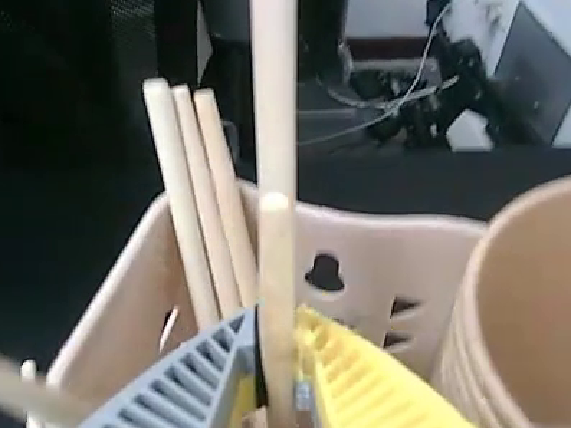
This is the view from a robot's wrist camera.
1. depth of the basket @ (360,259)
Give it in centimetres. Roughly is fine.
about 18 cm
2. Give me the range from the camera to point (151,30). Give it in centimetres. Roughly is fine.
about 56 cm
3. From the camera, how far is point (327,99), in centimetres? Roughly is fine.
about 158 cm
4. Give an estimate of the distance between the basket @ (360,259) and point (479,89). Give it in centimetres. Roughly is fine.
about 128 cm
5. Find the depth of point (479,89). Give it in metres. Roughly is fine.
about 1.37 m
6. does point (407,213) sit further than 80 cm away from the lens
no
